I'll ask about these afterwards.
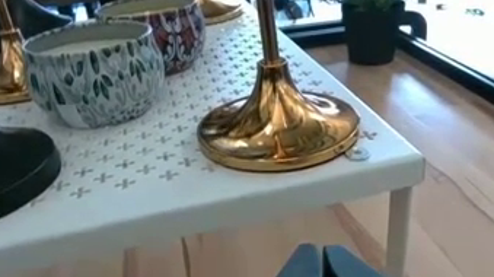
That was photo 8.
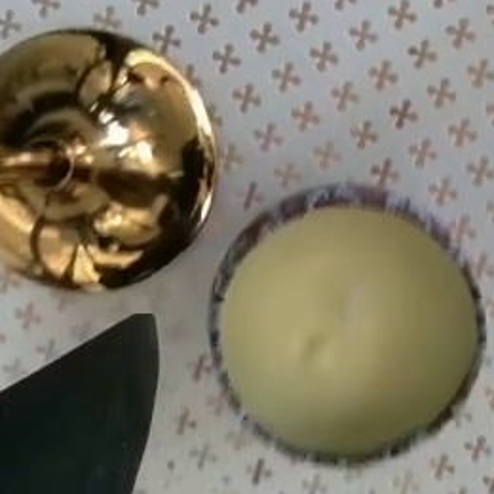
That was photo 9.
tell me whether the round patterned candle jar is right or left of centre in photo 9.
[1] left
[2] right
2
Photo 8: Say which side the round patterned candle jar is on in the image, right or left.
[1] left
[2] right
1
